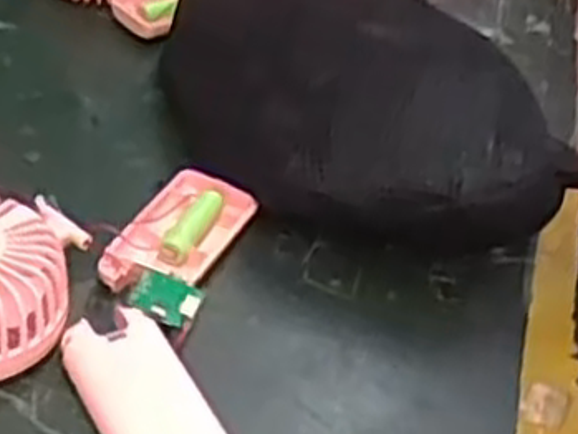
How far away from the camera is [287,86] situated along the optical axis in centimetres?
58.0

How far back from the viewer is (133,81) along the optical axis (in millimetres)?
669

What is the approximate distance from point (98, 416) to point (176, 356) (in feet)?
0.144

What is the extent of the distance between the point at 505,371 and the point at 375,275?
7.8 centimetres

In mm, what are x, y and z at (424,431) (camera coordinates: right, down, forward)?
(57, 91, 500)

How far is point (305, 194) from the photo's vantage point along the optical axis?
561 millimetres

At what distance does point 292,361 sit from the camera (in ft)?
1.704

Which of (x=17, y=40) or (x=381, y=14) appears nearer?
(x=381, y=14)

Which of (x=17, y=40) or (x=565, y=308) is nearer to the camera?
(x=565, y=308)

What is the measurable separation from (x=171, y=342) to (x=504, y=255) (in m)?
0.194

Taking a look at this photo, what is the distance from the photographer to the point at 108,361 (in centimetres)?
48.3

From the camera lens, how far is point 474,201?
0.547 meters

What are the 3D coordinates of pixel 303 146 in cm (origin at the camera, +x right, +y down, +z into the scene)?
(0.7, -3.4, 56.2)

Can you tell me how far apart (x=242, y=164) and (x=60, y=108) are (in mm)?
125

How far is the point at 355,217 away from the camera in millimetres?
571

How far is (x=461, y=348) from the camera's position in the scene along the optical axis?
548 millimetres

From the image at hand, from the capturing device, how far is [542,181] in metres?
0.552

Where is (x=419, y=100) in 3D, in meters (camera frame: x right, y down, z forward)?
(0.064, -0.057, 0.571)

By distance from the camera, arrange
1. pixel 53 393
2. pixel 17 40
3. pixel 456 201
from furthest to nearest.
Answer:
pixel 17 40
pixel 456 201
pixel 53 393

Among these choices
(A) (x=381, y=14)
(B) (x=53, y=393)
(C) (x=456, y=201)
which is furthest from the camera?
(A) (x=381, y=14)

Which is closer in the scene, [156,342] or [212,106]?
[156,342]

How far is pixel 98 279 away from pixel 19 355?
6.5 cm

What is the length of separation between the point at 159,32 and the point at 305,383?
10.93 inches
